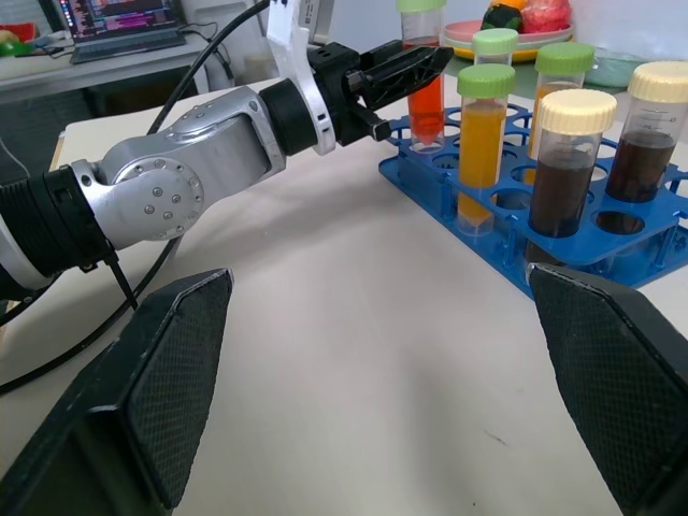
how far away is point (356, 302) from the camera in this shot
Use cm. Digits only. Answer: 27.6
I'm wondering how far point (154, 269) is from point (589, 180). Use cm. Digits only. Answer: 29.1
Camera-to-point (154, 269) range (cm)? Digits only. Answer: 31.9
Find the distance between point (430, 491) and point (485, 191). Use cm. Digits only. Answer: 18.7
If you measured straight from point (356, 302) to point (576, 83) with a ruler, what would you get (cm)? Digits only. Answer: 20.2
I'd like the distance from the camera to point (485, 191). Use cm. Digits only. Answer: 28.3
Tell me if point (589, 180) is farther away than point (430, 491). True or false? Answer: True
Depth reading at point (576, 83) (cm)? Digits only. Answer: 27.3
